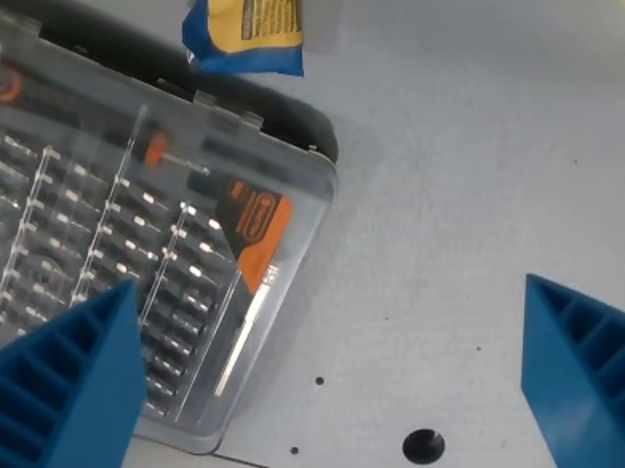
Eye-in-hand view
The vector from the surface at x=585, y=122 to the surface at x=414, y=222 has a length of 2.9 in.
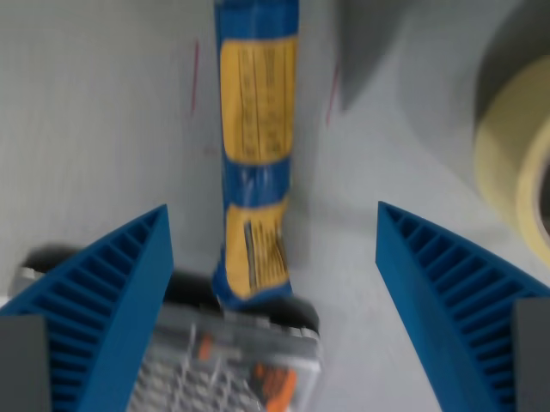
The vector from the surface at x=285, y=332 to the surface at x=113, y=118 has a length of 5.6 in.
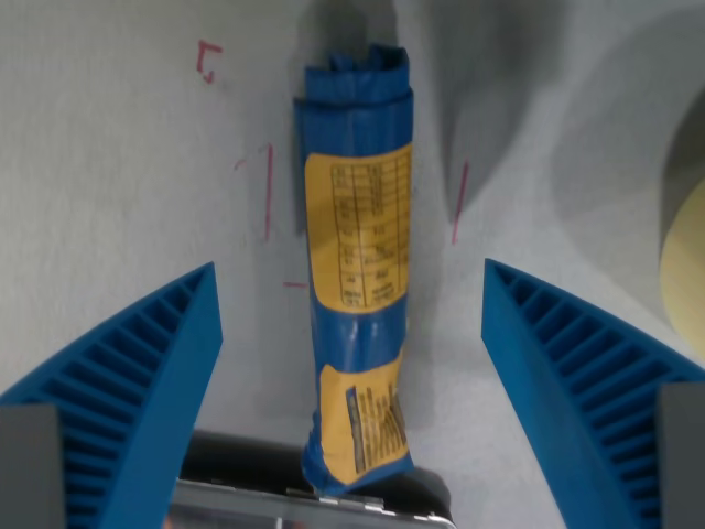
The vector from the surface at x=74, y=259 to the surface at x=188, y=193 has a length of 1.9 in.
